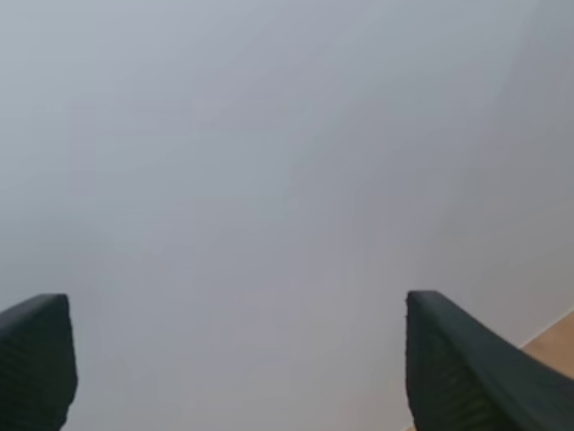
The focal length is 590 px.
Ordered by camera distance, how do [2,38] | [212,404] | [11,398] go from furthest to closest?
[212,404] > [2,38] > [11,398]

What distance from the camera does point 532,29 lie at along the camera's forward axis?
52.7 cm

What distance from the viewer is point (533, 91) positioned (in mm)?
555

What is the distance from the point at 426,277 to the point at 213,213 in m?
0.239

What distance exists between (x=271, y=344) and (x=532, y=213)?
0.305 metres

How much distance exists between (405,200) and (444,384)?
1.576 ft

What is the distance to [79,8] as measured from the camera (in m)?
0.418

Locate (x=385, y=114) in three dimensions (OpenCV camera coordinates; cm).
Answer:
(8.9, -9.2, 52.3)

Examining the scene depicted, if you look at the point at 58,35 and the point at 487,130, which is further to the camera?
the point at 487,130

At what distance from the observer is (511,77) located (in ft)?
1.777

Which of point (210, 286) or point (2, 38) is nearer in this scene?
point (2, 38)

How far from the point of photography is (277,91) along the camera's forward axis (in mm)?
487

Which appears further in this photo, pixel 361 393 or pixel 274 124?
pixel 361 393

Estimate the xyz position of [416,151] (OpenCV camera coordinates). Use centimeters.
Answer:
(12.2, -6.0, 54.8)

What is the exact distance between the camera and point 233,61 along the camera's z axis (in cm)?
46.6

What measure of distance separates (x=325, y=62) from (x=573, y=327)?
0.432m

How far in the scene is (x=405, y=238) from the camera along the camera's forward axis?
0.586m

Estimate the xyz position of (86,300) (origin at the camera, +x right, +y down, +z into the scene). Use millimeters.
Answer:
(-174, 73, 522)

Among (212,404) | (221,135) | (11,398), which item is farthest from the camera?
(212,404)

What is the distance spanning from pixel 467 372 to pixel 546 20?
53.2 cm

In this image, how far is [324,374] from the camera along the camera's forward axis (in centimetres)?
63.1

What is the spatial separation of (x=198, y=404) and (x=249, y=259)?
16.7cm

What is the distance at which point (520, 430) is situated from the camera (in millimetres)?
67
